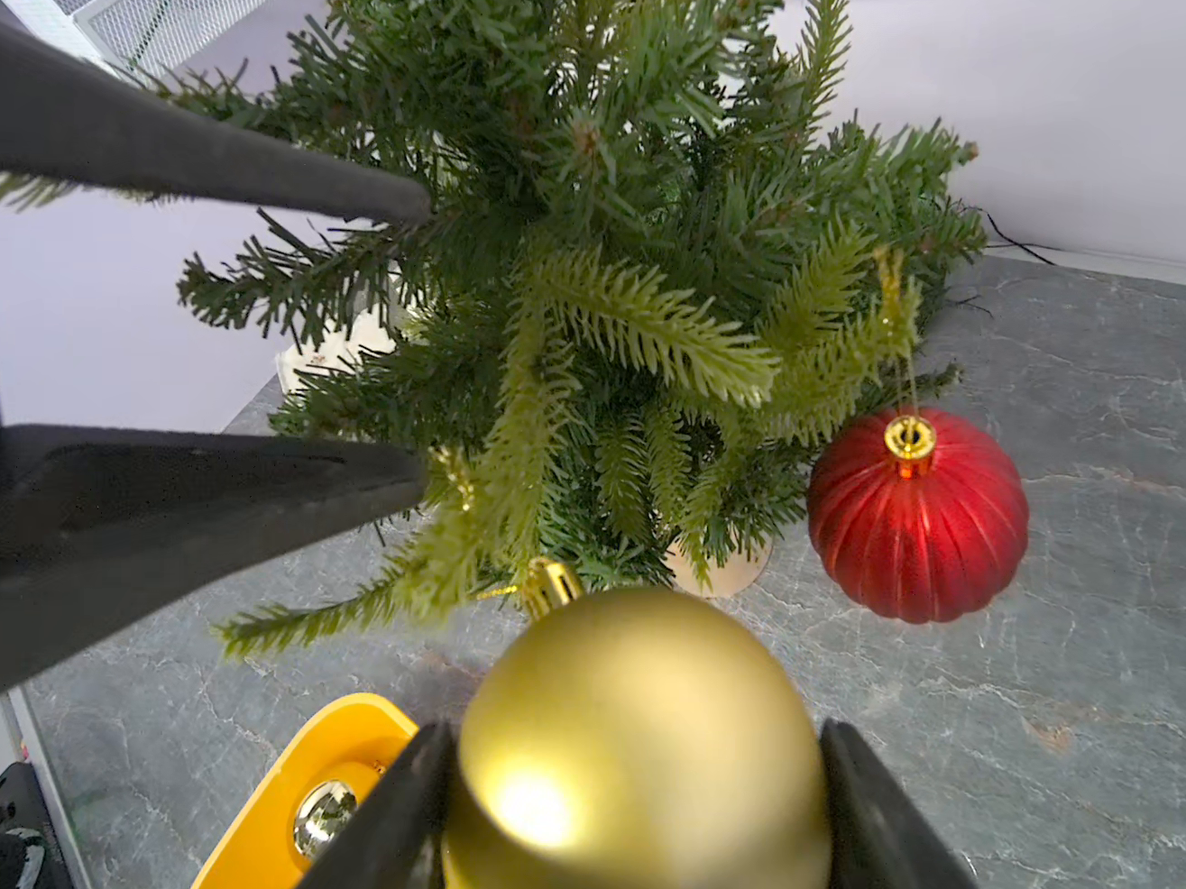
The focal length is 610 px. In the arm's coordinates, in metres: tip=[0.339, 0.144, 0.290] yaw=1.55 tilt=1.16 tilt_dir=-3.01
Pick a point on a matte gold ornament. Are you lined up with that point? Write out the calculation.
Matte gold ornament: at (634, 793)
Where the gripper would land if it went straight down: (630, 766)
Offset right in the picture ≈ 0.008 m
Offset up in the picture ≈ -0.008 m
Picture right, in the arm's axes = (cos(yaw), sin(yaw)) = (cos(1.55), sin(1.55)) = (0.021, 1.000)
Picture up, in the arm's axes = (-sin(yaw), cos(yaw)) = (-1.000, 0.021)
Move = offset right × picture right + offset up × picture up = 0.008 × (0.021, 1.000) + (-0.008) × (-1.000, 0.021) = (0.008, 0.008) m
Target = tip + move = (0.339, 0.144) + (0.008, 0.008) = (0.347, 0.152) m
Distance to move = √(0.008² + 0.008²) = 0.011 m
Lined up (within 0.02 m)? 0.011 < 0.02, so yes
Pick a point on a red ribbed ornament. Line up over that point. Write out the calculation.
Red ribbed ornament: at (918, 518)
Where the gripper would land if it went straight down: (630, 766)
Offset right in the picture ≈ 0.059 m
Offset up in the picture ≈ 0.056 m
Picture right, in the arm's axes = (cos(yaw), sin(yaw)) = (cos(1.55), sin(1.55)) = (0.021, 1.000)
Picture up, in the arm's axes = (-sin(yaw), cos(yaw)) = (-1.000, 0.021)
Move = offset right × picture right + offset up × picture up = 0.059 × (0.021, 1.000) + 0.056 × (-1.000, 0.021) = (-0.055, 0.060) m
Target = tip + move = (0.339, 0.144) + (-0.055, 0.060) = (0.284, 0.204) m
Distance to move = √((-0.055)² + 0.060²) = 0.081 m
Lined up before moving (within 0.02 m)? 0.081 ≥ 0.02, so no
